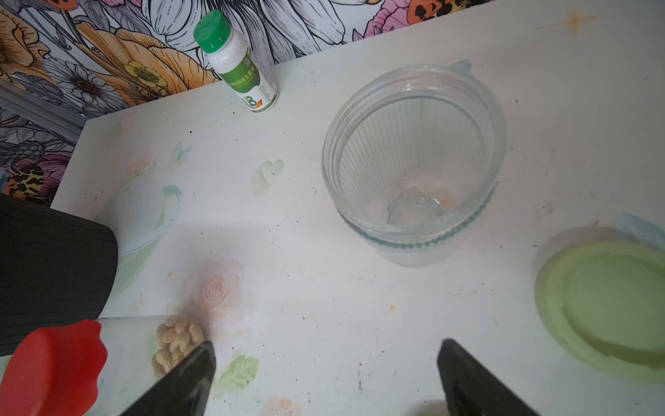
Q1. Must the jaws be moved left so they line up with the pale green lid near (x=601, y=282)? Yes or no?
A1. No

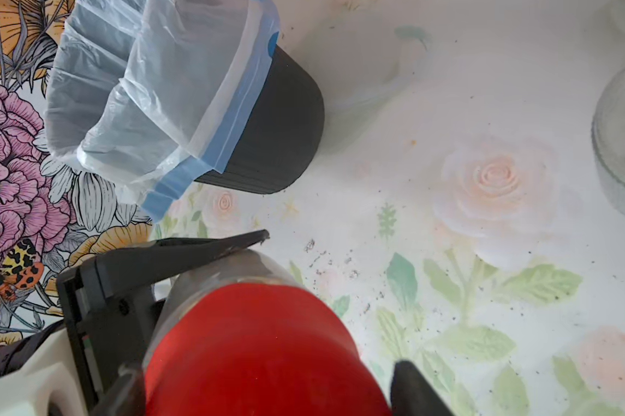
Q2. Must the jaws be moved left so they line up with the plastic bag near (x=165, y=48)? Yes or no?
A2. Yes

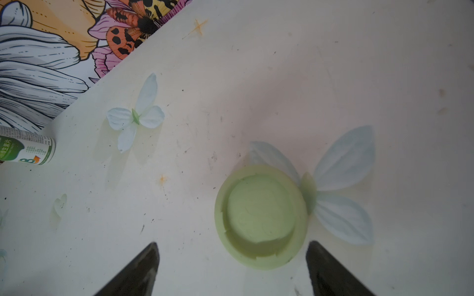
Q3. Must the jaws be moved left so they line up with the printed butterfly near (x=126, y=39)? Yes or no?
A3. Yes

